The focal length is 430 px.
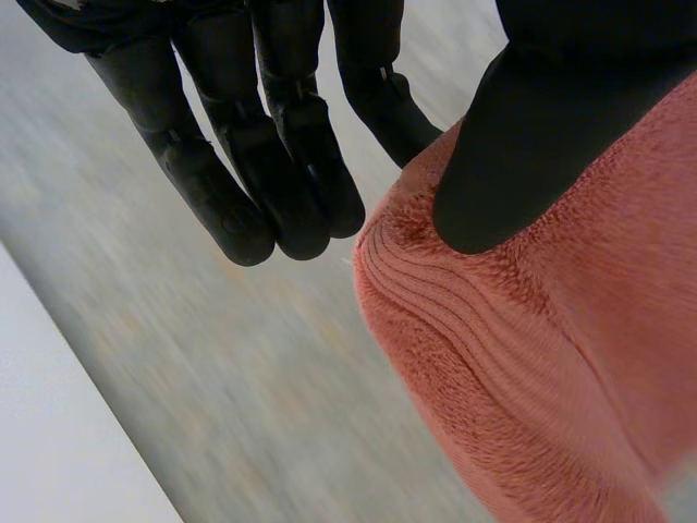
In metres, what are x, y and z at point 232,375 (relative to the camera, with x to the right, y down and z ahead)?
(-0.142, 0.134, 0.519)

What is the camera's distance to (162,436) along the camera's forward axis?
0.515 metres

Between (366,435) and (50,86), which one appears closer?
(366,435)

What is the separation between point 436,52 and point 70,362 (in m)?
0.629

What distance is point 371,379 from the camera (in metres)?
0.497

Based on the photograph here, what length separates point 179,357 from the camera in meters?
0.533

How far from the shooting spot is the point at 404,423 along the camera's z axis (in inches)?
18.98

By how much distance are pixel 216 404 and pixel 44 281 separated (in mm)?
310

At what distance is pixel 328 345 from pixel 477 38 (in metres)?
0.436

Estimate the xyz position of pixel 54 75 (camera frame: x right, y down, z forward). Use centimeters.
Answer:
(-45.9, -29.6, 66.0)

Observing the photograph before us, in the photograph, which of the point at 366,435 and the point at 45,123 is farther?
the point at 45,123

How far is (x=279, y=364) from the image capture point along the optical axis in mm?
514

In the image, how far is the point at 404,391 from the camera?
490 millimetres

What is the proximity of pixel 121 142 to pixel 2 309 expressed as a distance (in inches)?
11.13

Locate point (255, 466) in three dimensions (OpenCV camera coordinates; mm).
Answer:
(-109, 233, 492)

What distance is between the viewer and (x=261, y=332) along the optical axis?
20.70 inches

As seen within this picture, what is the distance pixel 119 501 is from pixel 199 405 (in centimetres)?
13.8

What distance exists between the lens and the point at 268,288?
0.537m

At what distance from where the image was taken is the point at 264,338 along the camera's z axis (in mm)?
524

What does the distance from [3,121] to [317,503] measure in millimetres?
726

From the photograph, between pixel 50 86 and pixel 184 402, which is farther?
pixel 50 86
